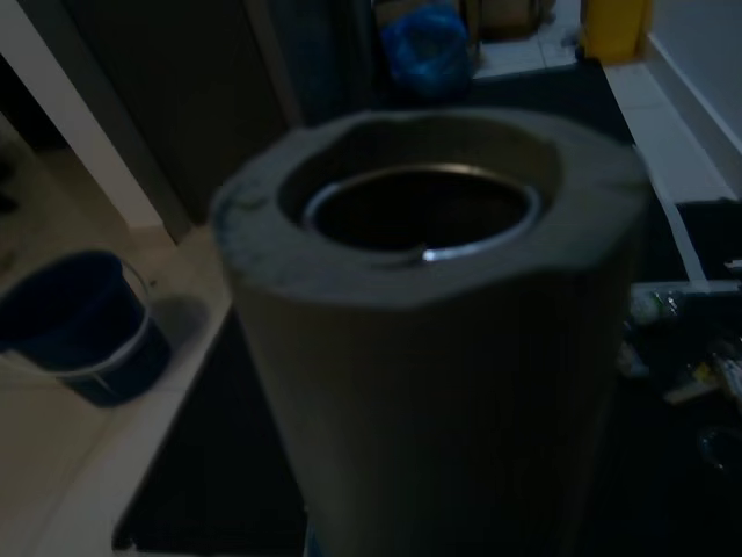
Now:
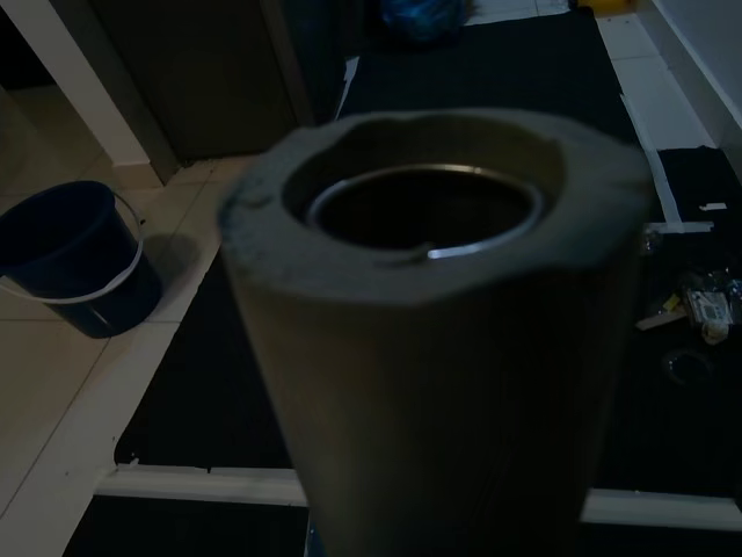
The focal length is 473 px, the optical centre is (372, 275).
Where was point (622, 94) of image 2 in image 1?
[634, 144]
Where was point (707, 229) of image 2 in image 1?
[735, 288]
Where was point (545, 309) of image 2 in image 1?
on the gripper
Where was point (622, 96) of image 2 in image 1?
[634, 147]
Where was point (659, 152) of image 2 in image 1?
[677, 205]
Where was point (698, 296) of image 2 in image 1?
[731, 365]
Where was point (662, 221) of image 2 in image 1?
[685, 279]
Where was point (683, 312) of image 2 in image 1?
[716, 383]
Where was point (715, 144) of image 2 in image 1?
[736, 196]
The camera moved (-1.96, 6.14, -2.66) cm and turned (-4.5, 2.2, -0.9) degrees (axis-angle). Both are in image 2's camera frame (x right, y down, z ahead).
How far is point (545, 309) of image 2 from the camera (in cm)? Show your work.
Same point in image 1: it moves with the camera, so can't triangulate
Estimated depth ≈ 6.2 cm
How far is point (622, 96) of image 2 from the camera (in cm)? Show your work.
Same point in image 1: (634, 147)
Lens distortion: small
With the camera's turn undone = (634, 147) rotated by (4.5, -2.2, 0.9) degrees = (619, 113)
Disparity in y = 113 - 96 = 17 px
Pixels from centre = 113 - 275 = -162 px
Depth = (focal length × move down - pixels from centre × move ahead) / disparity = (473 × 6.14 - (-162) × (-2.66)) / 17 = (2904.22 - 430.92) / 17 = 2473.3 / 17 = 145.5 cm
